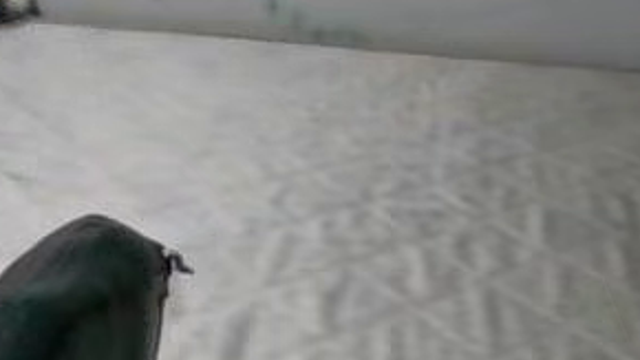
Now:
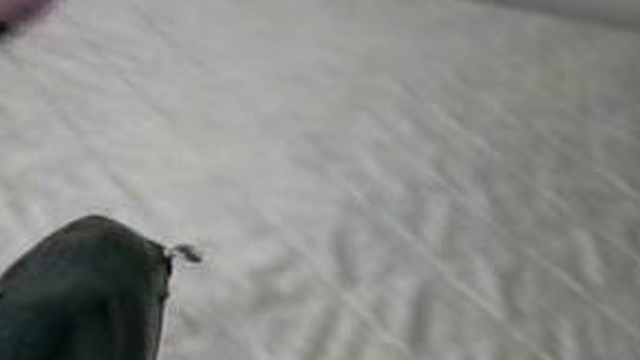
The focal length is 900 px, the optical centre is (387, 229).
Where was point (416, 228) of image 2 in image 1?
[249, 260]
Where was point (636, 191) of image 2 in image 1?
[471, 205]
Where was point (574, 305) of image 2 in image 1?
[394, 315]
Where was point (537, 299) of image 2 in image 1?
[359, 312]
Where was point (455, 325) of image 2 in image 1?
[275, 344]
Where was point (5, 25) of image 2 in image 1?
out of view
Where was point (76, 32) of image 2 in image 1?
out of view
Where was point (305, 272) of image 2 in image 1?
hidden
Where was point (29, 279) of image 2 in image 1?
on the gripper
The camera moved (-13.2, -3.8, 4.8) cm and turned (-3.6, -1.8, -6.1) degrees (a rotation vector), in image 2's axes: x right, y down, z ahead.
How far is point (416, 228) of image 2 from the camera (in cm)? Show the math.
In image 1: (249, 260)
Lens distortion: small
Without the rotation = (249, 260) rotated by (3.6, 1.8, 6.1) degrees = (278, 190)
Shift in x = 278 - 416 = -138 px
Pixels from centre = 278 - 387 = -109 px
Depth = (focal length * move right - pixels from centre * move ahead) / shift = (900 * (-13.2) - (-109) * 4.8) / (-138) = (-11880 - (-523.2)) / (-138) = -11356.8 / (-138) = 82.3 cm
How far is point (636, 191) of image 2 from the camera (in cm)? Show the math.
In image 1: (471, 205)
Lens distortion: small
Without the rotation = (471, 205) rotated by (3.6, 1.8, 6.1) degrees = (505, 159)
Shift in x = 505 - 636 = -131 px
Pixels from centre = 505 - 387 = 118 px
Depth = (focal length * move right - pixels from centre * move ahead) / shift = (900 * (-13.2) - 118 * 4.8) / (-131) = (-11880 - 566.4) / (-131) = -12446.4 / (-131) = 95.0 cm
